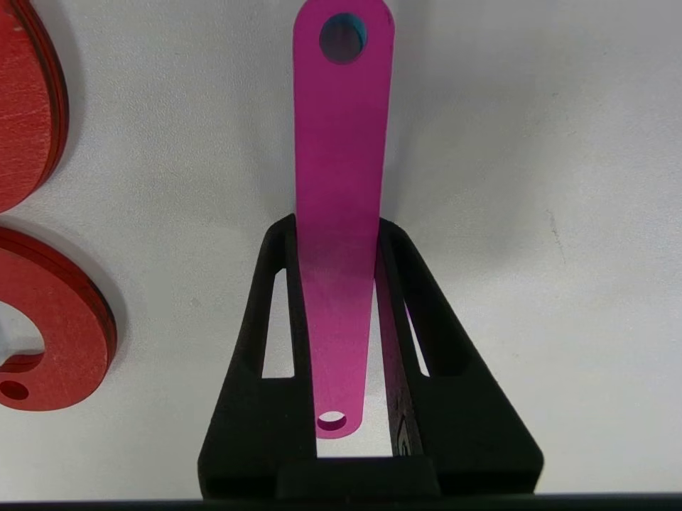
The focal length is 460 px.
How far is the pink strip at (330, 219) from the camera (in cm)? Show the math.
Real size ≈ 1.9 cm
Endpoints: (296, 219), (379, 219)
Size in the image = 379 - 296 = 83 px
Depth = focal length * real size / size in the image = 460 * 1.9 / 83 = 10.5 cm
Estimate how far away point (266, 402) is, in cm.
7.5
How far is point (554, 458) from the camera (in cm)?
17.7
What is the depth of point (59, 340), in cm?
14.1
